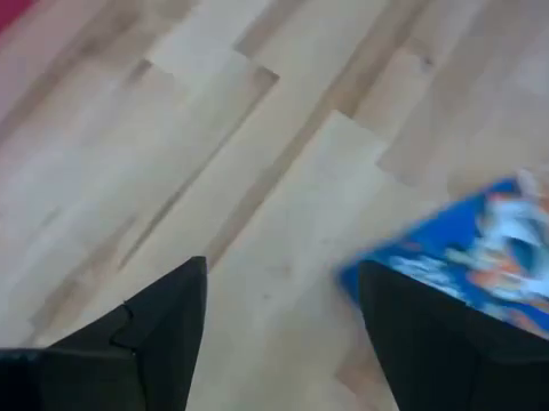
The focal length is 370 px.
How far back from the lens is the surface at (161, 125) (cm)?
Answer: ~24.2 centimetres
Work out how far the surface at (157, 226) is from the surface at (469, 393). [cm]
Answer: ~18.9 centimetres
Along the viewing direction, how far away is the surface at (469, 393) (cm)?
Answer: ~6.3 centimetres
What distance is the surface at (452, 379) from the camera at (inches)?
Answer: ~2.6 inches
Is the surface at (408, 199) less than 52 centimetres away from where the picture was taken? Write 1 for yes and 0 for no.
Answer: 1
